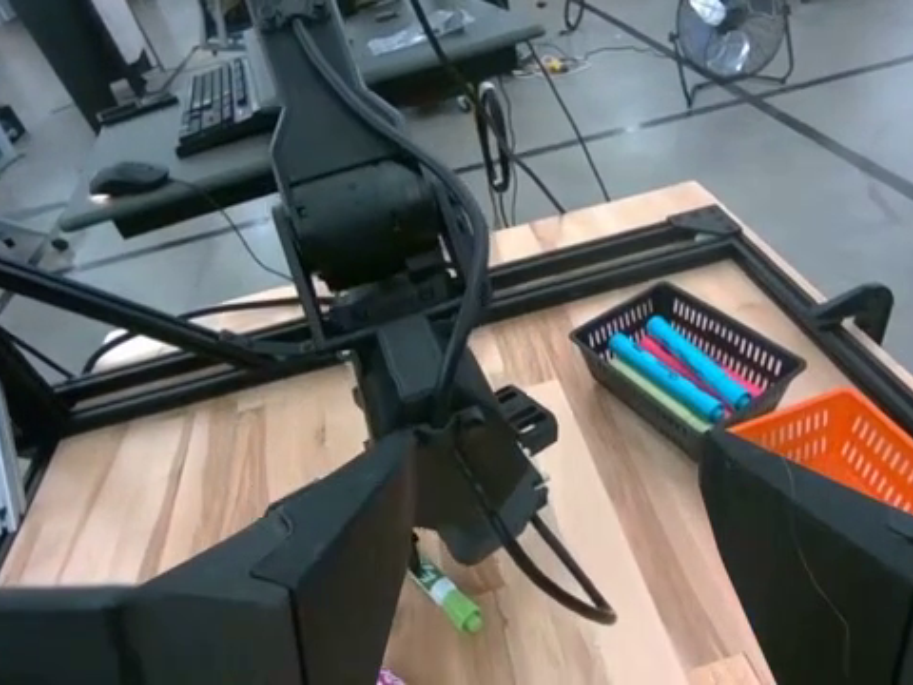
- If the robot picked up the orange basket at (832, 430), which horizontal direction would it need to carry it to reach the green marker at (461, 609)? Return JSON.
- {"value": "left"}
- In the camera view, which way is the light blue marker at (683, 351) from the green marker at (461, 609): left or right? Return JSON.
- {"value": "right"}
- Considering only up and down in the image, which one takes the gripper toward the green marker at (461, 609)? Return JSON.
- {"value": "down"}
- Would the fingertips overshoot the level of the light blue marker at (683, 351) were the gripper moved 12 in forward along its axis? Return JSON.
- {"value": false}
